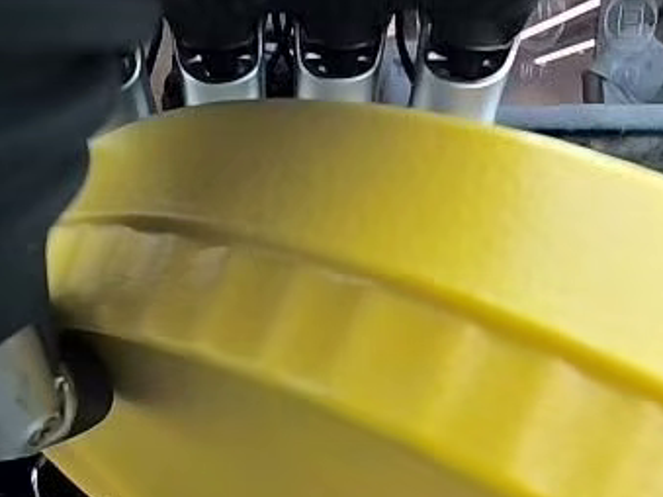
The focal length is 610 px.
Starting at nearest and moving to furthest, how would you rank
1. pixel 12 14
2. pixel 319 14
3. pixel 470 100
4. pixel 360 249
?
1. pixel 12 14
2. pixel 360 249
3. pixel 319 14
4. pixel 470 100

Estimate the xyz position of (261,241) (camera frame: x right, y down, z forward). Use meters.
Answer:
(-0.009, -0.001, 0.078)

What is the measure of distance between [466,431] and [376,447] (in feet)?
0.037

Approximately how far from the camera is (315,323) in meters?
0.072

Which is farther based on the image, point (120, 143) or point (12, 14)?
point (120, 143)

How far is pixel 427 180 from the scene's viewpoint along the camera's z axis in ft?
0.243

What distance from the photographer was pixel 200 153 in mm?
87

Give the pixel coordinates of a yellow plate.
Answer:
(505, 417)

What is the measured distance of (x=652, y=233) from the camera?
0.067 m

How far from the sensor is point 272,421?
0.080 meters

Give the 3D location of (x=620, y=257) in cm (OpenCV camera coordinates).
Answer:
(3.0, 0.1, 6.7)

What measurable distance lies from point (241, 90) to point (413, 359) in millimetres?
82

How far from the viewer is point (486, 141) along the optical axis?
7.3 centimetres

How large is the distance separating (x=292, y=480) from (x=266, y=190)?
0.045 meters

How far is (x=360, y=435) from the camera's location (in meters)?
0.069

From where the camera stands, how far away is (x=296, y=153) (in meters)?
0.082

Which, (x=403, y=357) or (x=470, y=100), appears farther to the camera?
(x=470, y=100)
